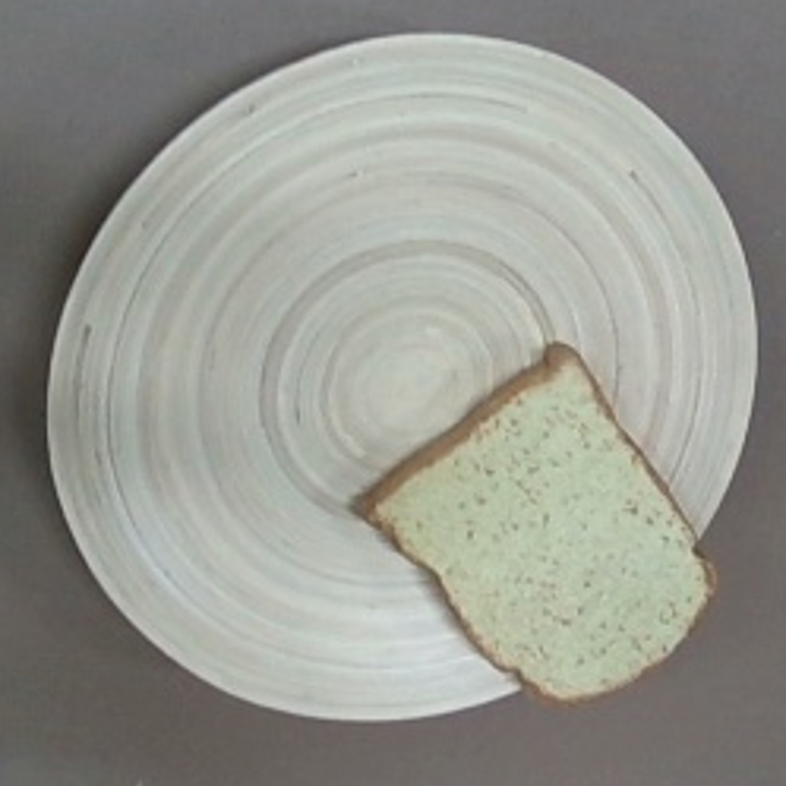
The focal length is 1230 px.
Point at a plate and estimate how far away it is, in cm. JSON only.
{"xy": [323, 323], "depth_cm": 51.4}
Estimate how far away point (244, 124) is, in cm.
44.7
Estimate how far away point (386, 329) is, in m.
0.524
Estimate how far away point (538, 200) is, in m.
0.507
